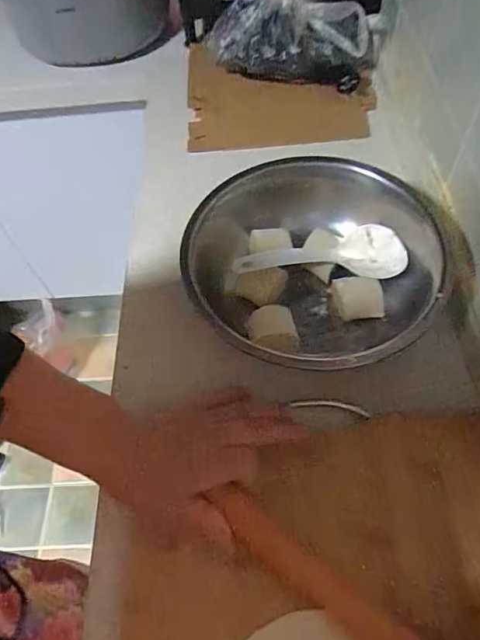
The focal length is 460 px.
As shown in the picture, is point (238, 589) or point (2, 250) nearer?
point (238, 589)

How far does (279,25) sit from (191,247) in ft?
1.359

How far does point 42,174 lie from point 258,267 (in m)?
0.736

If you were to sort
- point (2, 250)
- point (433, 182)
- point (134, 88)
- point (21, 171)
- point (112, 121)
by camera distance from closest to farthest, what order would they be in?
point (433, 182)
point (134, 88)
point (112, 121)
point (21, 171)
point (2, 250)

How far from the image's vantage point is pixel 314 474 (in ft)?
1.307

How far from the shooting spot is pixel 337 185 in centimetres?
52.4

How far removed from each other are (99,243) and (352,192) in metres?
0.857

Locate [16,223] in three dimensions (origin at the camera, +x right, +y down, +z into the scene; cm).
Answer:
(-54.4, -23.6, 110.7)

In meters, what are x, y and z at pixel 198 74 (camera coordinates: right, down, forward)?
(-0.068, -0.398, 0.740)

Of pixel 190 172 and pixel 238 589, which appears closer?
pixel 238 589

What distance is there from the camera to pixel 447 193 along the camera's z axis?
0.558 meters

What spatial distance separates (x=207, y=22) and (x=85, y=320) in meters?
0.981

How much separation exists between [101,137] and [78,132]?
43 mm

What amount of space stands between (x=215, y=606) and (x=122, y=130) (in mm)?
821

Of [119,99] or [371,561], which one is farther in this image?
[119,99]

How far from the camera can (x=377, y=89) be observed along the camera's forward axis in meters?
0.712

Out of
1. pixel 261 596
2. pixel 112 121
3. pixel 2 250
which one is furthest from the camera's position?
pixel 2 250

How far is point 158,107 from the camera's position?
2.739ft

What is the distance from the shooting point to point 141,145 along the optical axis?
935 millimetres

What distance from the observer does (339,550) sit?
1.217ft

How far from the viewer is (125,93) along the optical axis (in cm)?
79.1

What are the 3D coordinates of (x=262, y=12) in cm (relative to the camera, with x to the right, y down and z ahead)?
(3.4, -45.5, 67.3)

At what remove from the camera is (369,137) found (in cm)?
66.4
